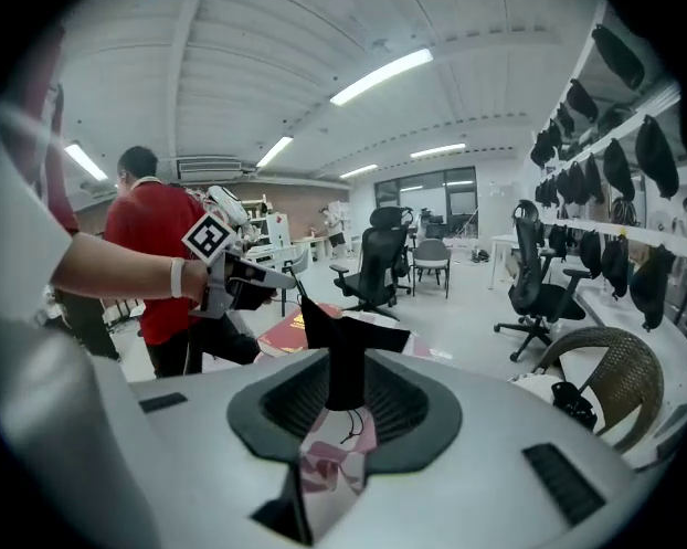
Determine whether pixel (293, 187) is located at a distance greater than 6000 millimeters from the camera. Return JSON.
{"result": false}
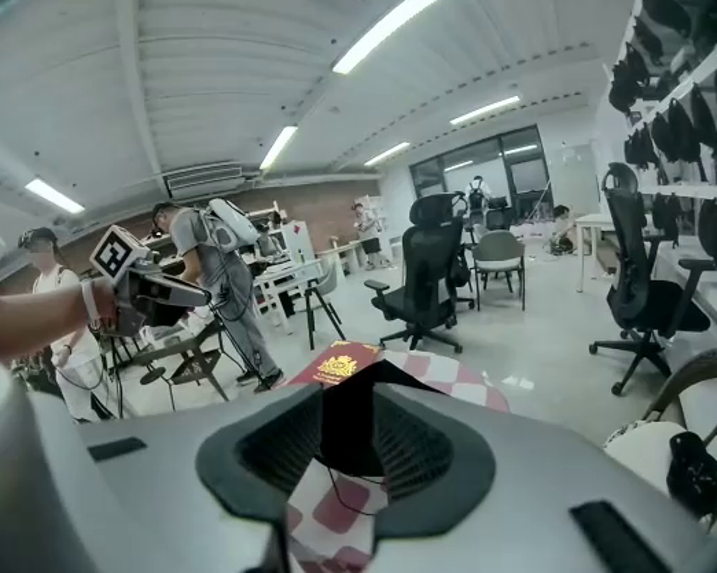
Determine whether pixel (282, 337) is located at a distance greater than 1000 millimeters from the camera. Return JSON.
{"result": true}
